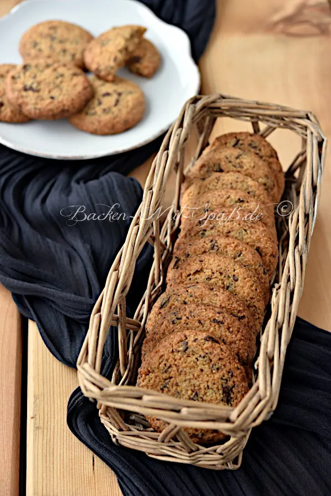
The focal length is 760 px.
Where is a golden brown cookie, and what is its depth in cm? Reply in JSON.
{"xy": [207, 324], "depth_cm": 49.4}
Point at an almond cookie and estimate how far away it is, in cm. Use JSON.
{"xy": [194, 375], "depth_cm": 47.8}
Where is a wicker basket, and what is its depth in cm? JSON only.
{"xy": [129, 331], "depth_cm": 54.0}
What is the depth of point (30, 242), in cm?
62.8
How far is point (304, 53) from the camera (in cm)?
78.5
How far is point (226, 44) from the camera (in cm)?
79.7
